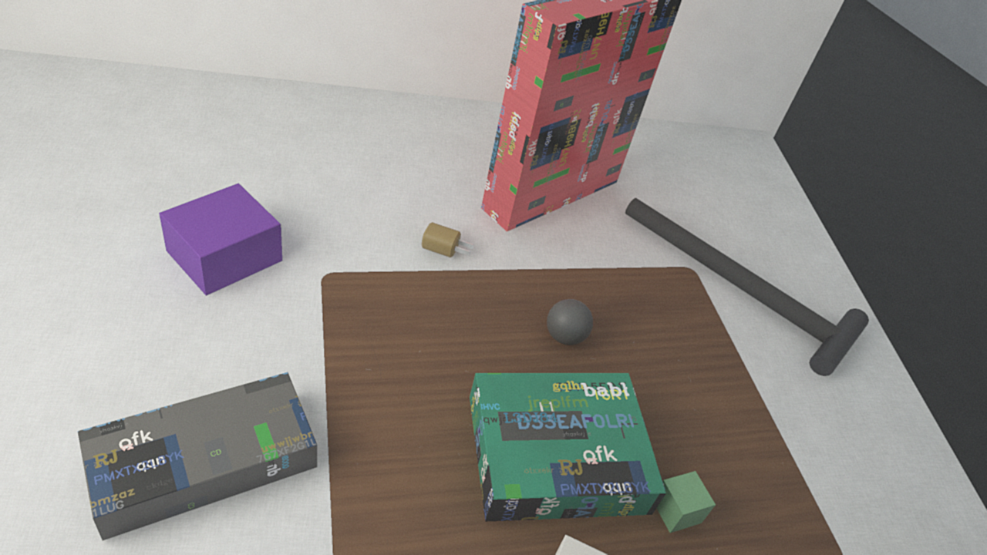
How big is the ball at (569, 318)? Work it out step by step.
Actual size ≈ 4.7 cm
Opposite edges: (569, 299), (569, 344)
Size in the image = 344 - 299 = 45 px
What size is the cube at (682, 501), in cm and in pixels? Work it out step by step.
Actual size ≈ 4.7 cm
Opposite edges: (659, 514), (705, 489)
Size in the image = sqrt((705 - 659)^2 + (514 - 489)^2) = 52 px
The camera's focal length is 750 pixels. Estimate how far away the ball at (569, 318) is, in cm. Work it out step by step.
Distance from the camera = focal length * actual size / size in the image = 750 * 4.7 / 45 = 78.3 cm
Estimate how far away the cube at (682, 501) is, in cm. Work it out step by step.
Distance from the camera = focal length * actual size / size in the image = 750 * 4.7 / 52 = 67.8 cm
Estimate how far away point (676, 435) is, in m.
0.743
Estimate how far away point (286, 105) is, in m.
1.028
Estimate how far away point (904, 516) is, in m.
0.722
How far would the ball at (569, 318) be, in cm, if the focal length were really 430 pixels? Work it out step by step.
Distance from the camera = focal length * actual size / size in the image = 430 * 4.7 / 45 = 44.9 cm
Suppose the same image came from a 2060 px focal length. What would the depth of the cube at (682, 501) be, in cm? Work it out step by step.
Distance from the camera = focal length * actual size / size in the image = 2060 * 4.7 / 52 = 186.2 cm
